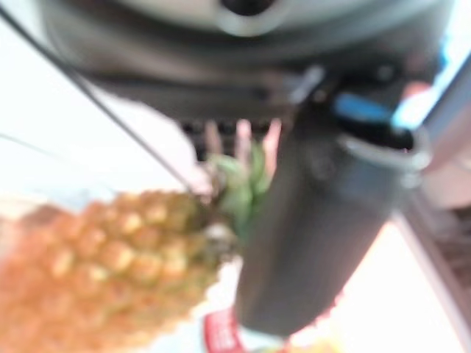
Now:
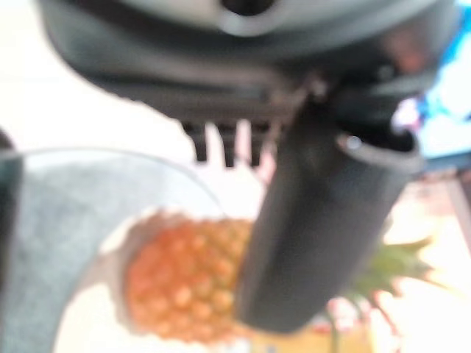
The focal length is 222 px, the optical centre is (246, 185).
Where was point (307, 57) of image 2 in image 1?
on the gripper
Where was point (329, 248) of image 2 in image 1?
on the gripper
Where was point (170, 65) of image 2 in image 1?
on the gripper
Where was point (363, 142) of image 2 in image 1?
on the gripper
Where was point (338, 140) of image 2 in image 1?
on the gripper
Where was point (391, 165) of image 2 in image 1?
on the gripper
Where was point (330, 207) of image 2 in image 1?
on the gripper
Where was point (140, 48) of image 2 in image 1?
on the gripper
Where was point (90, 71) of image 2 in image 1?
on the gripper
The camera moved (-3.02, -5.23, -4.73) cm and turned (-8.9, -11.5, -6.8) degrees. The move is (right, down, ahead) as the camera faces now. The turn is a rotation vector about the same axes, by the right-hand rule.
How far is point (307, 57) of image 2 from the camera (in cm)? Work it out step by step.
In image 1: it moves with the camera, so can't triangulate
Depth ≈ 4.6 cm
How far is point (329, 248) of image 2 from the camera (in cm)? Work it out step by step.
In image 1: it moves with the camera, so can't triangulate
Depth ≈ 6.6 cm
